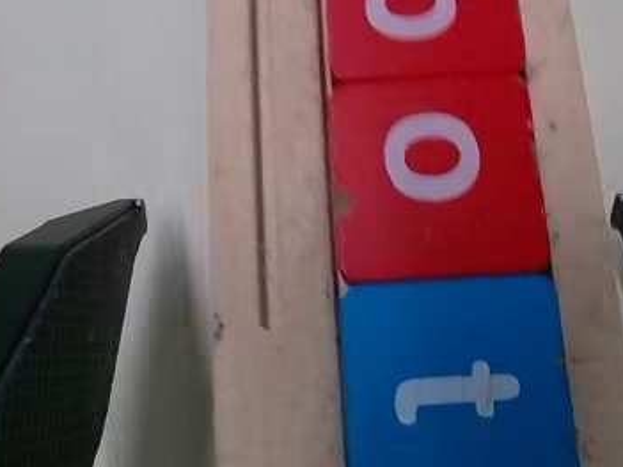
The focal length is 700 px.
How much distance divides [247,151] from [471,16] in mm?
40

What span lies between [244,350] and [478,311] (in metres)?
0.033

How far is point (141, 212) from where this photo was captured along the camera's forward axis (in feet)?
0.313

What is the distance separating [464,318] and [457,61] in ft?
0.125

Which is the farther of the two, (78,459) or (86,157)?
(86,157)

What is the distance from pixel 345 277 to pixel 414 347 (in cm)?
1.3

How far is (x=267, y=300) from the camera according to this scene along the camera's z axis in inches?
4.08

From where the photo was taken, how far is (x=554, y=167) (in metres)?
0.105

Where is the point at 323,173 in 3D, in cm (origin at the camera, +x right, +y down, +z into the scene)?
(0.2, -0.9, 10.6)

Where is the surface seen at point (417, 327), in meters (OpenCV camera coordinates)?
(0.014, 0.012, 0.095)

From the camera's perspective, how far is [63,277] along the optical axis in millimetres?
74

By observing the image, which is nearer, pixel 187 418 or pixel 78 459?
pixel 78 459

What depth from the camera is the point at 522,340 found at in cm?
9.5

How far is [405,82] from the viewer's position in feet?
0.337

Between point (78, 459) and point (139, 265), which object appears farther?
point (139, 265)

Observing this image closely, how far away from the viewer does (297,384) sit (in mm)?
101

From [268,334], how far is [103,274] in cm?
2.7

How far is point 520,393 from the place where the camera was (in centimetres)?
9.4

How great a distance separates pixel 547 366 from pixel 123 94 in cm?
8.2

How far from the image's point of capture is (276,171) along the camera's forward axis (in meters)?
0.107

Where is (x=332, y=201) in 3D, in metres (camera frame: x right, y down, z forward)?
(0.003, -0.005, 0.101)
